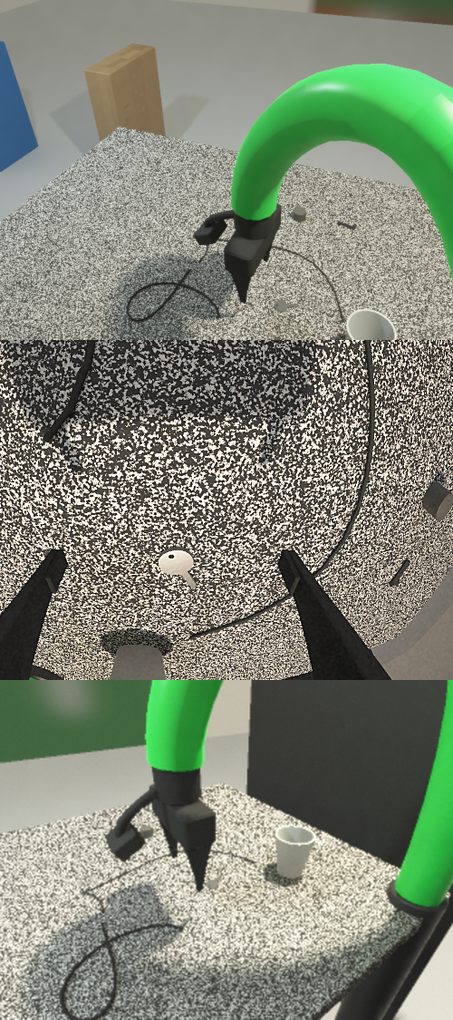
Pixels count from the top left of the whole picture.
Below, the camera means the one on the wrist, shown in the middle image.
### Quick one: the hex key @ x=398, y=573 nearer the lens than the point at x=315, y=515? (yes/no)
No

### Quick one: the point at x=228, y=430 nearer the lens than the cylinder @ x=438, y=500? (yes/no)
Yes

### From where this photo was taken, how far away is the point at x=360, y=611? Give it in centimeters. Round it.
31 cm

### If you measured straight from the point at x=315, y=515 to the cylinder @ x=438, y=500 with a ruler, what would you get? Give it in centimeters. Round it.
14 cm

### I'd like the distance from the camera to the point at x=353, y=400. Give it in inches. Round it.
6 in

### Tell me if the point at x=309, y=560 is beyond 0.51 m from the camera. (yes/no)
No

